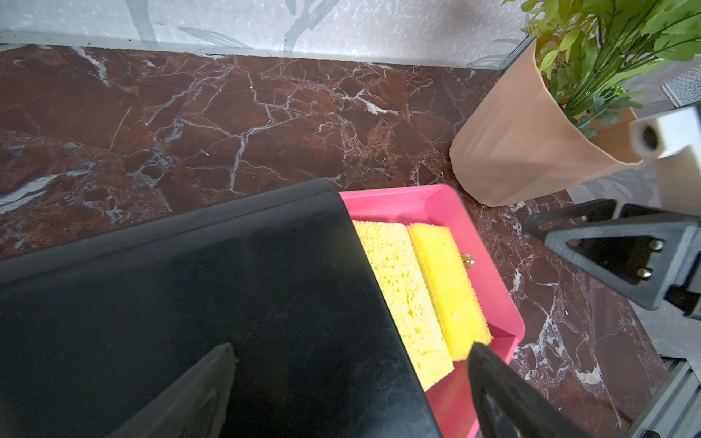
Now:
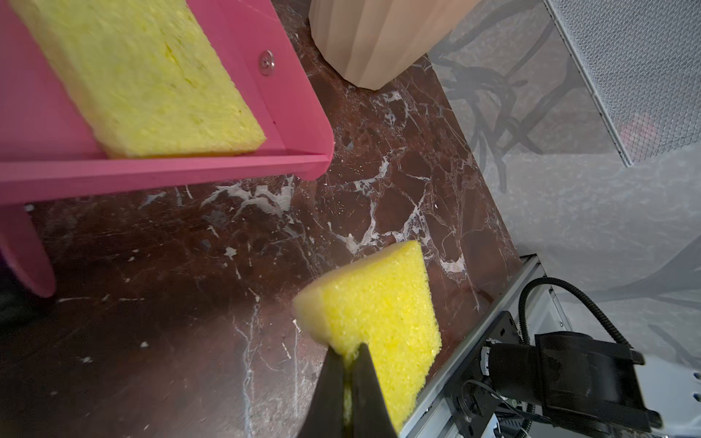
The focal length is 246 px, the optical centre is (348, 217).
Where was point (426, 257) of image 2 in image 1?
[562, 369]
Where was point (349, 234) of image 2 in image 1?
hidden
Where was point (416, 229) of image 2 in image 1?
[550, 339]
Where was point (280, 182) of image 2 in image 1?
hidden
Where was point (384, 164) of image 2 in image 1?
[517, 276]
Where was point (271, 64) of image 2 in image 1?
[470, 262]
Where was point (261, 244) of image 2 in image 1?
hidden
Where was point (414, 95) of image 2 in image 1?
[535, 197]
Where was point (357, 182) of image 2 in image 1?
hidden
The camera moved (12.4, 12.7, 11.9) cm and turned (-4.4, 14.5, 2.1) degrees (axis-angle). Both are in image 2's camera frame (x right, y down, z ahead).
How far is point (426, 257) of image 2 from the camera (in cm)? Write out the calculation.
Same point in image 1: (562, 369)
Lens distortion: small, but non-square pixels can throw off triangulation
Depth by eye ≈ 36.1 cm
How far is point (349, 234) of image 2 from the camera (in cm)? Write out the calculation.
Same point in image 1: hidden, so can't triangulate
Depth by eye ≈ 29.7 cm
